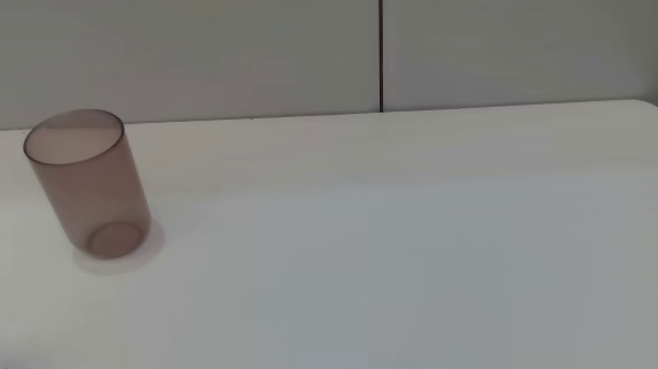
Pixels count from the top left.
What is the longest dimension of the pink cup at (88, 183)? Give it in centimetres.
around 11.6 cm
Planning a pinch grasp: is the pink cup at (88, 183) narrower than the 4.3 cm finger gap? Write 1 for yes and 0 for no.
0
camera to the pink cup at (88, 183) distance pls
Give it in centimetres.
around 50.3 cm
